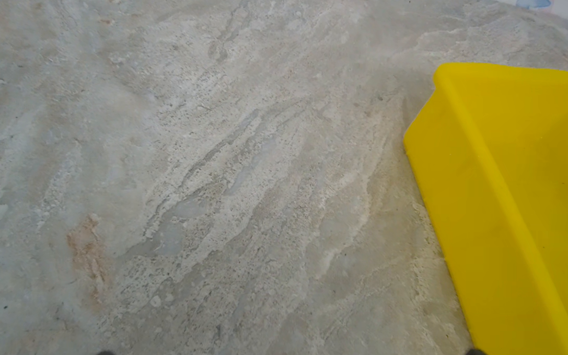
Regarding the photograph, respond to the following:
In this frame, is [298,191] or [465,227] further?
[298,191]

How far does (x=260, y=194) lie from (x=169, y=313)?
0.095m

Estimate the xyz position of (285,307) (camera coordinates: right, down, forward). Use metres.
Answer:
(0.001, 0.076, 0.226)

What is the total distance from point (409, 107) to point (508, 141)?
0.098m

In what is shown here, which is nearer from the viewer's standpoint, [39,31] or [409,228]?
[409,228]

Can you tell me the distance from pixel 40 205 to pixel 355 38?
315mm

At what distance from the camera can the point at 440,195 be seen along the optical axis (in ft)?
0.858

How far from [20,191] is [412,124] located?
11.38 inches

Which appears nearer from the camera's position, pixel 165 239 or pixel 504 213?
pixel 504 213

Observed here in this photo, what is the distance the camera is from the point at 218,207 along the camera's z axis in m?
0.250

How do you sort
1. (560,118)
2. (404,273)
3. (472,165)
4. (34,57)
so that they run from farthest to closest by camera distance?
(560,118), (34,57), (404,273), (472,165)

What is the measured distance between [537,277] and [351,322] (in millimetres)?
108

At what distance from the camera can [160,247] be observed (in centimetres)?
22.9

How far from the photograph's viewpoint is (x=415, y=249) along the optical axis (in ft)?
0.862

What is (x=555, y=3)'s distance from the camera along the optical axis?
1.673 feet

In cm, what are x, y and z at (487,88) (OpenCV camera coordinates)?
(16.3, -6.7, 27.5)

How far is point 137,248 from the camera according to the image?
0.741 ft

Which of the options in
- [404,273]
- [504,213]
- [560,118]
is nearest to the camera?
[504,213]

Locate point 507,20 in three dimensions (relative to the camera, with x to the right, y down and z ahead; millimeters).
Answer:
(299, -196, 457)

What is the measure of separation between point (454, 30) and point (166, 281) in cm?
41.4

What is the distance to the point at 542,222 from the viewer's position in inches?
11.77

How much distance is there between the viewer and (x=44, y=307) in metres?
0.201

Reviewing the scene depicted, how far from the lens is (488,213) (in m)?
0.214
